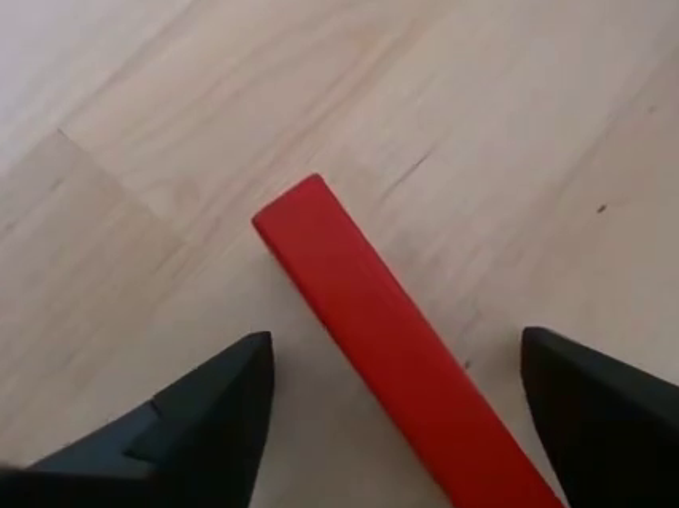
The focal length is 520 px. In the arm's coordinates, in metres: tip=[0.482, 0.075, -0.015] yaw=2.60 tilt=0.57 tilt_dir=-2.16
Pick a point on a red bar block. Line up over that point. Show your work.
Red bar block: pixel (486, 475)
Spot straight below the gripper: (398, 357)
Error right in the image ≈ 0.012 m
Error up in the image ≈ -0.020 m
Image right, in the arm's axes = (cos(yaw), sin(yaw)) = (cos(2.60), sin(2.60)) = (-0.857, 0.516)
Image up, in the arm's axes = (-sin(yaw), cos(yaw)) = (-0.516, -0.857)
Move = error right * image right + error up * image up = 0.012 * (-0.857, 0.516) + (-0.020) * (-0.516, -0.857) = (0.000, 0.023) m
New position = tip + move = (0.482, 0.075) + (0.000, 0.023) = (0.482, 0.098) m
Distance to move = sqrt(0.000^2 + 0.023^2) = 0.023 m
Lined up already (within 0.02 m)? 0.023 >= 0.02, so no
